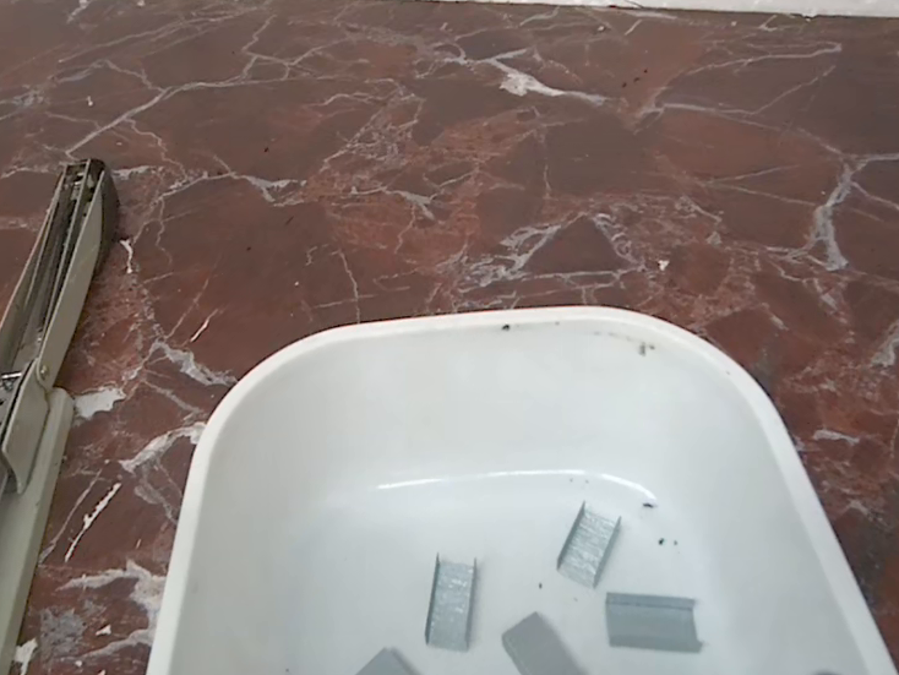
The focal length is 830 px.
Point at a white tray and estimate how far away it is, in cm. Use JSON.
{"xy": [199, 517], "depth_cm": 22.4}
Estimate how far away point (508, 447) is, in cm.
28.7
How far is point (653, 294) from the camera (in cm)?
35.7
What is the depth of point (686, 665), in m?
0.240
